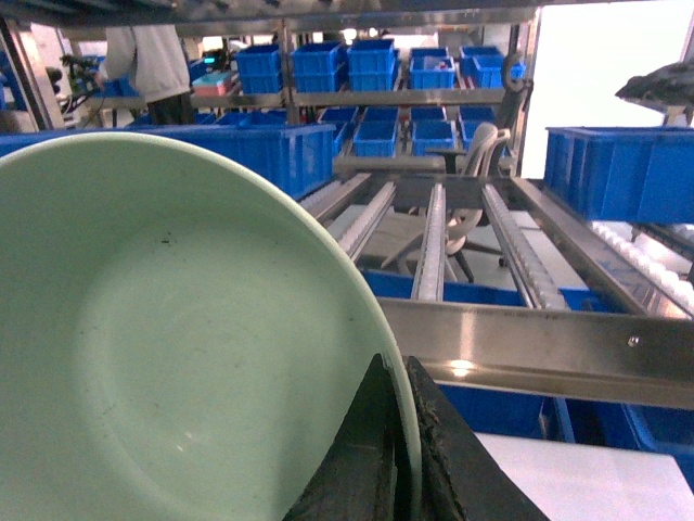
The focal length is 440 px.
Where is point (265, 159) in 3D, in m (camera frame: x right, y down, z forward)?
(-0.203, -0.254, 0.986)

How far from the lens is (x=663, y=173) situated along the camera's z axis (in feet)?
2.726

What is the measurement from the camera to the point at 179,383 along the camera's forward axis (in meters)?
0.129

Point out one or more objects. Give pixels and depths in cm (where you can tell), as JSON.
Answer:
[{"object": "green bowl", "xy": [163, 347], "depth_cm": 12.8}, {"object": "person", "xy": [146, 59]}, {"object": "steel-fronted roller shelf", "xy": [541, 343], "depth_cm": 47.6}]

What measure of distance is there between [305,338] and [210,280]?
0.034 m

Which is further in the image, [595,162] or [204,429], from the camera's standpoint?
[595,162]

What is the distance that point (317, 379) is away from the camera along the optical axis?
0.349ft

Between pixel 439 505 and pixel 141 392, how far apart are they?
99 millimetres

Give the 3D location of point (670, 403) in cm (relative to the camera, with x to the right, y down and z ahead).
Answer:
(33.5, 14.0, 46.4)

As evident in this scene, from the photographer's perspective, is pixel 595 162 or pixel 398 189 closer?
pixel 595 162

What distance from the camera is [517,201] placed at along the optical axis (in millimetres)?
1109

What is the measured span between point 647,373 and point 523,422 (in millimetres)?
451

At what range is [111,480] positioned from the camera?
0.127 m

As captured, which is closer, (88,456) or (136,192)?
(136,192)

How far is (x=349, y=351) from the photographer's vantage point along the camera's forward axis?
0.339 ft

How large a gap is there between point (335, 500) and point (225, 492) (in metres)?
0.078

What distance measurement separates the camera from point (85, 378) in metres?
0.129

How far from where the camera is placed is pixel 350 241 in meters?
0.793
